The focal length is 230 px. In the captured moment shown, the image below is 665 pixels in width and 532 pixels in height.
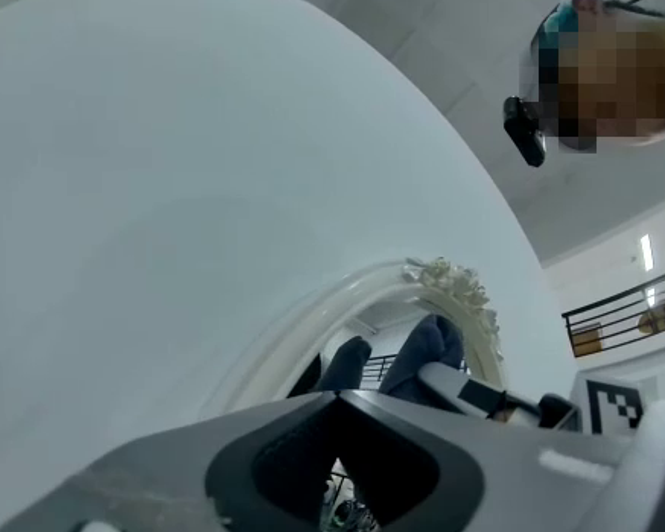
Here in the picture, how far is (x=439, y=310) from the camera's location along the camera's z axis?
15.65 inches

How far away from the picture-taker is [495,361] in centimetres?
37.4

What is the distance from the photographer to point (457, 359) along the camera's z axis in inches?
7.93

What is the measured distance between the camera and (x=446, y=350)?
0.670 ft

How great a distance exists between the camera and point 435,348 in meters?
0.20

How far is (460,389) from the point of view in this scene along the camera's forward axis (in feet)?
0.52

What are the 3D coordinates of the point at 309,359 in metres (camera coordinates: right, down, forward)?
(-0.022, 0.091, 0.212)

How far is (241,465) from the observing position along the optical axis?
46 millimetres

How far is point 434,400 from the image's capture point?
166 millimetres

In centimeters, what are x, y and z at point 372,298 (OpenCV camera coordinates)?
(4.8, 4.0, 27.6)

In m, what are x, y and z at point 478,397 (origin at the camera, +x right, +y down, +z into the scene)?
(0.113, 0.100, 0.144)

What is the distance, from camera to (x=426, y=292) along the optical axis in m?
0.35
